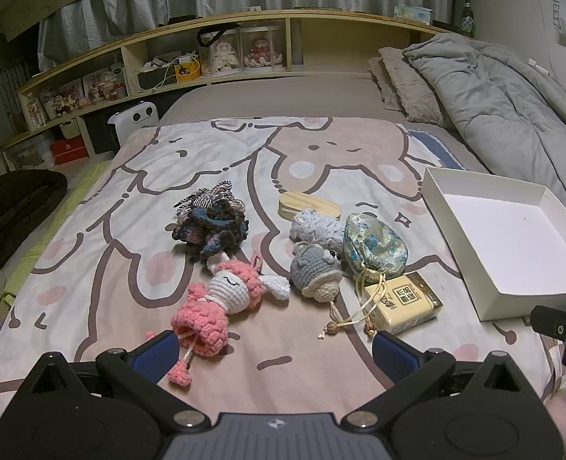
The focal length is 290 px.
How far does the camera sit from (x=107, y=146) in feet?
4.118

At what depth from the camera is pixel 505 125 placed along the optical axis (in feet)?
1.833

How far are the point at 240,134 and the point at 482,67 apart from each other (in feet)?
2.764

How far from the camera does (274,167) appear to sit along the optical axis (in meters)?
0.526

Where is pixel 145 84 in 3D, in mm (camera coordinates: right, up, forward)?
(-615, 684, 1122)

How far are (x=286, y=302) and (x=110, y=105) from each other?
1335mm

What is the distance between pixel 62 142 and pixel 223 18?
103.5cm

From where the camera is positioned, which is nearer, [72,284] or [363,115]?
[72,284]

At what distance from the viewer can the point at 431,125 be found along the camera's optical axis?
0.795 m

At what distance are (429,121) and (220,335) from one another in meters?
0.884

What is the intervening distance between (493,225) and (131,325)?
0.536m

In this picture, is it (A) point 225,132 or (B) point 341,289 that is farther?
(A) point 225,132

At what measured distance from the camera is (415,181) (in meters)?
0.495

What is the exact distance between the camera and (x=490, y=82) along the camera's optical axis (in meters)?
0.651

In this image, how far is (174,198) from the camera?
0.455 meters

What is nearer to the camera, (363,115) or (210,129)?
(210,129)

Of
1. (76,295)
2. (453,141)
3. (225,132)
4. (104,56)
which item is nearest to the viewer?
(76,295)

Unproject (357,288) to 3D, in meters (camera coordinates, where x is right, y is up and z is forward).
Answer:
(0.082, -0.063, 0.310)

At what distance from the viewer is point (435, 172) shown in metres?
0.442

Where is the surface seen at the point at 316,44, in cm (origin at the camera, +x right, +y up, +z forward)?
(16.7, 91.6, 122.5)

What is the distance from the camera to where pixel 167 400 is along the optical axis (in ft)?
0.201

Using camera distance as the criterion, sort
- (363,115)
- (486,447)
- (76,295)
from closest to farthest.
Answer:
(486,447), (76,295), (363,115)

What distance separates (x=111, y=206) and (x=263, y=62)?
98.8cm
